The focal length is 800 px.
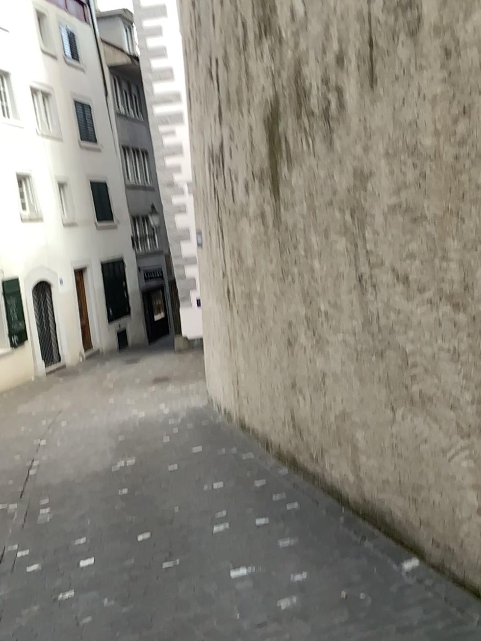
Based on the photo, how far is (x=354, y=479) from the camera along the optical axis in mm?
4891

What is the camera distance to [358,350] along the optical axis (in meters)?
4.55

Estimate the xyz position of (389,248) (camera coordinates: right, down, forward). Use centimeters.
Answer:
(72, -35, 386)

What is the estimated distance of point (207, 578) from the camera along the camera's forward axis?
4.27 meters

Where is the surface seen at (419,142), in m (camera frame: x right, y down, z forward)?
(0.74, -0.74, 3.27)

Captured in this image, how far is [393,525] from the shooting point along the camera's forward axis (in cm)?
432

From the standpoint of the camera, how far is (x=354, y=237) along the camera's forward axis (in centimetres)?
441

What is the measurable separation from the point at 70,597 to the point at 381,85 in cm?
309

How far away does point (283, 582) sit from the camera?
13.2 feet

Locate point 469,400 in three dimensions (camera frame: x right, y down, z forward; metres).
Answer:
(0.90, 0.31, 3.19)

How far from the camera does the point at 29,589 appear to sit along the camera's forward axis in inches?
185

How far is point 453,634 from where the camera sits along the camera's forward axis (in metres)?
3.08

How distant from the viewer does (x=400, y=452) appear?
4096 millimetres
